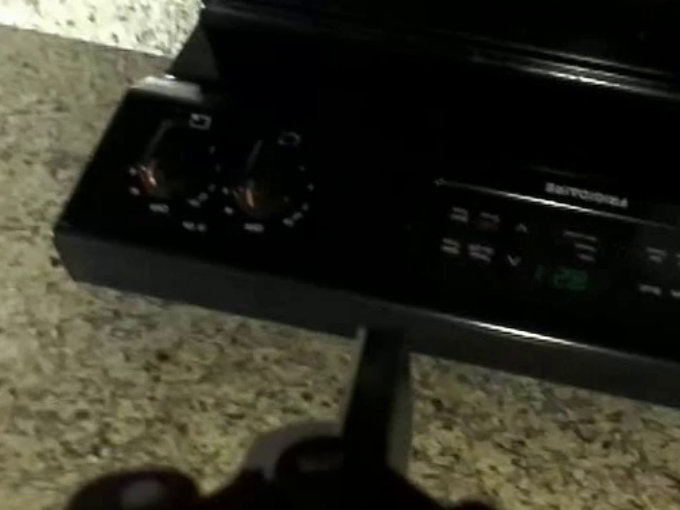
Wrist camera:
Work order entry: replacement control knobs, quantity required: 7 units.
- How far away from the viewer does the black stove panel near [490, 241] sit? (Unit: centimeters) Answer in JSON.
- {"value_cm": 73.5}
- In three-dimensional space, how far apart are the point at [527, 233] and the black stove panel near [490, 241]? (Unit: centimeters) Answer in JSON.
- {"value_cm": 2.9}
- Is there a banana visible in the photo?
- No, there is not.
- Judging from the image, how far is the point at [179, 96] from the point at [234, 322]? (Unit: centimeters) Answer in JSON.
- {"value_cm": 18.6}
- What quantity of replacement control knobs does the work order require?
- 7 units.
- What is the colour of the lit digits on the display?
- The lit digits are green.
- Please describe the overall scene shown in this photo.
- The photo shows a dark appliance control panel with knobs, printed markings and a lit display, viewed upside down. Speckled surfaces surround the panel, and dark parts that appear to belong to the gripper extend from the bottom edge. The image is dim and somewhat blurry.
